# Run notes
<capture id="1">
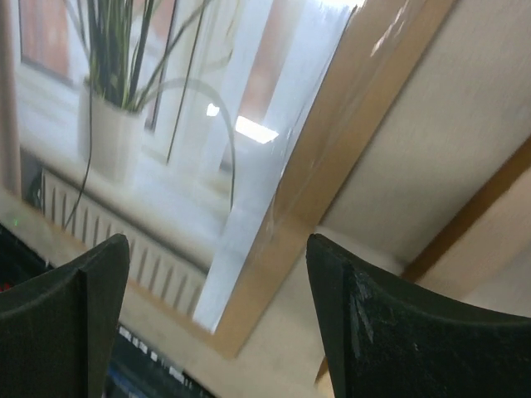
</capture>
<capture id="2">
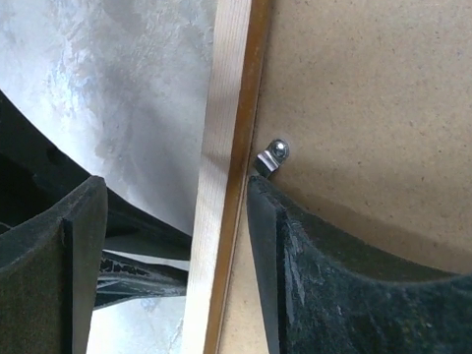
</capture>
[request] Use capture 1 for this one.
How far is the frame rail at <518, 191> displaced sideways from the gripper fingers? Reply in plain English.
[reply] Looks like 9.4cm to the right.
